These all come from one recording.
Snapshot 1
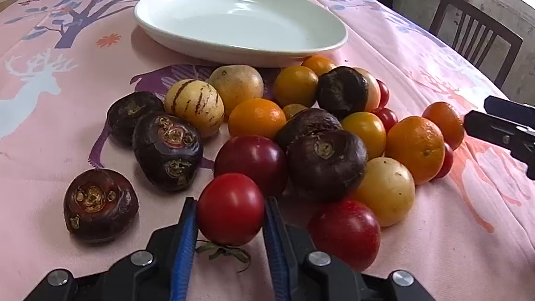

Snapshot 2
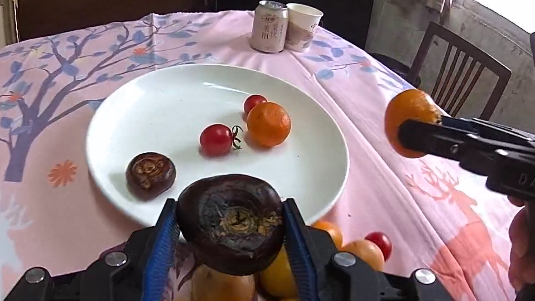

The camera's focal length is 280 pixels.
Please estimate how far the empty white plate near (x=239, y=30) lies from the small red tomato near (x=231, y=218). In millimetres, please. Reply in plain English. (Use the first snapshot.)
Close to 275 mm.
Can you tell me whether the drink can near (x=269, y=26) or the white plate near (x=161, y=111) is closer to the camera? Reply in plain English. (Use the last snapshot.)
the white plate
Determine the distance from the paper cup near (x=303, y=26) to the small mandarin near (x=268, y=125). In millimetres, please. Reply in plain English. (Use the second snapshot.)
I get 306 mm.
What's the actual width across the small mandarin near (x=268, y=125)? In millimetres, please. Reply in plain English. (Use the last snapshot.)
Somewhere near 47 mm.
